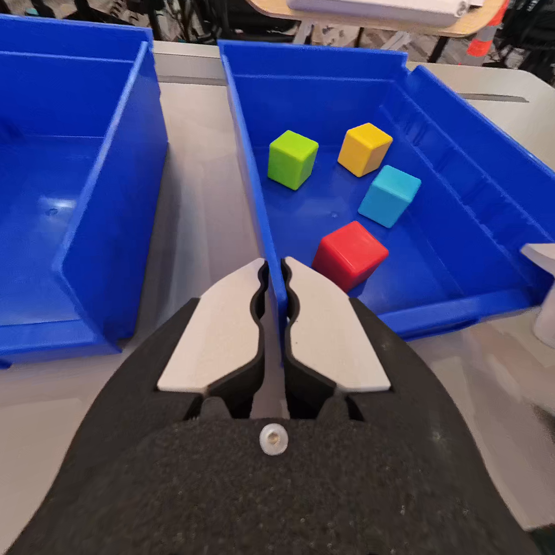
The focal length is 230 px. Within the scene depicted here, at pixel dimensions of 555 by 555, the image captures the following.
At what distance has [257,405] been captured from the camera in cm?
16.3

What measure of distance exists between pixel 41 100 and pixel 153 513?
0.41 meters

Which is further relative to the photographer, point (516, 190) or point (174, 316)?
point (516, 190)

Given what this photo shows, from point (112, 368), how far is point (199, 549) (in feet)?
0.55

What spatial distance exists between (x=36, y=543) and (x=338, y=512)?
5.1cm

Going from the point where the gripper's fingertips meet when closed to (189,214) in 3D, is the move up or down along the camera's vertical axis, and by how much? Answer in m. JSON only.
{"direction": "up", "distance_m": 0.057}

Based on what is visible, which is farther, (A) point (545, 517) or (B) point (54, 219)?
(B) point (54, 219)

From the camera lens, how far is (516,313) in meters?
0.17

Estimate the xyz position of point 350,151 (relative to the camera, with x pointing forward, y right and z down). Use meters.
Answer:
(0.286, 0.090, -0.155)

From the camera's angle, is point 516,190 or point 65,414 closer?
point 65,414

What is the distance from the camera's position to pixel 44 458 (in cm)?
13.8

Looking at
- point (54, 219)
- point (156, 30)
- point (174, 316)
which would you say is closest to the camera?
point (174, 316)

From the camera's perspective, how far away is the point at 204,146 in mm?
308

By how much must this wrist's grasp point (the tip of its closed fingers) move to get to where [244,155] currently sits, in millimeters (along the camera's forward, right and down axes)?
(13, -21, -72)

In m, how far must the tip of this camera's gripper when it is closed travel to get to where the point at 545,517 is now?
0.23

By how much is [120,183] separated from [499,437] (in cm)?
31.5

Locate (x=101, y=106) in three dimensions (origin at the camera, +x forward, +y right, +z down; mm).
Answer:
(273, -206, -200)

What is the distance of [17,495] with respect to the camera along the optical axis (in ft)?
0.42

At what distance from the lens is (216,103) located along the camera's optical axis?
0.37m

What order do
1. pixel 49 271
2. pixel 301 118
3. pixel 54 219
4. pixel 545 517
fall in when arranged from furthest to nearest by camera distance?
pixel 301 118 > pixel 54 219 > pixel 49 271 > pixel 545 517

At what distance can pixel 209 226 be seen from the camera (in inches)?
9.48

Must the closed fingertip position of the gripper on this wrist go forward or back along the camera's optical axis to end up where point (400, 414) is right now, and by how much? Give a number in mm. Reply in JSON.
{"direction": "back", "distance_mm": 86}

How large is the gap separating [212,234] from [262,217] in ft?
0.41

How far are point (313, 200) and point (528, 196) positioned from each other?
7.00 inches

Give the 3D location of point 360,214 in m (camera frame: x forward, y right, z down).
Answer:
(0.266, 0.094, -0.072)

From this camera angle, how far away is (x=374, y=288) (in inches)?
8.58

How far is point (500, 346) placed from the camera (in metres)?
0.20
